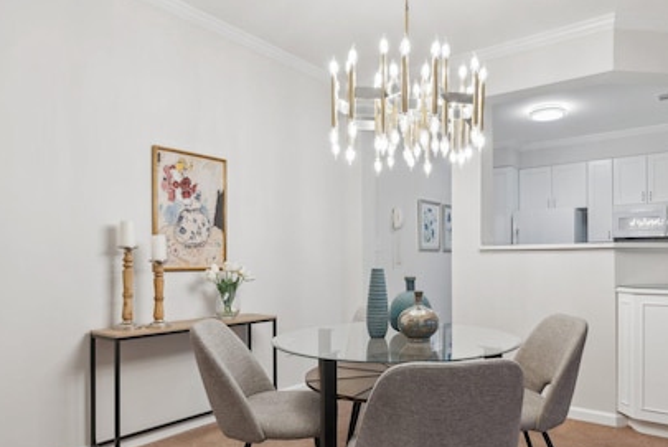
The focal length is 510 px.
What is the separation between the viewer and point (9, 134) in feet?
8.51

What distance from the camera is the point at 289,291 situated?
387cm

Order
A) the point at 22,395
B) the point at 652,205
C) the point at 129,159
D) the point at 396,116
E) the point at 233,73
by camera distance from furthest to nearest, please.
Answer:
the point at 652,205
the point at 233,73
the point at 129,159
the point at 22,395
the point at 396,116

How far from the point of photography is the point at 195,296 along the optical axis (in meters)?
3.28

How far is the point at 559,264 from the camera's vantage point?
10.8 ft

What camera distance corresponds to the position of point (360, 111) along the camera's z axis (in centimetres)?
404

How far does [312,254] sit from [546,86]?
83.2 inches

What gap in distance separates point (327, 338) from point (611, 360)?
2040 mm

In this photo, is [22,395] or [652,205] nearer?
[22,395]

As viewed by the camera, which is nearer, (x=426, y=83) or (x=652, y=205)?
(x=426, y=83)

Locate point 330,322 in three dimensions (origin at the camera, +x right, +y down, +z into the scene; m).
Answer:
(-0.02, 0.82, 4.22)

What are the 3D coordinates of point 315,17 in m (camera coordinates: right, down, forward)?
(-0.09, -1.28, 3.37)

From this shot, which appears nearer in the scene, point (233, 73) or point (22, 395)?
point (22, 395)

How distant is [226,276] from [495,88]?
7.45 ft

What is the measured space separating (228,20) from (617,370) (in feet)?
10.9

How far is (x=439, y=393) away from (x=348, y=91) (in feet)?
4.19

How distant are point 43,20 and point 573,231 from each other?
5.12 meters

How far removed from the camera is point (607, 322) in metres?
3.06

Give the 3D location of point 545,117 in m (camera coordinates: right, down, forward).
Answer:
(2.07, -1.03, 4.89)

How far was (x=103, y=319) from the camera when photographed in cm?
286

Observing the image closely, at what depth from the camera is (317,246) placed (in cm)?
414

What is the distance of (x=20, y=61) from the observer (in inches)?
105

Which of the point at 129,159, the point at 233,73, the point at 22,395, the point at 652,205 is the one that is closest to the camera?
the point at 22,395
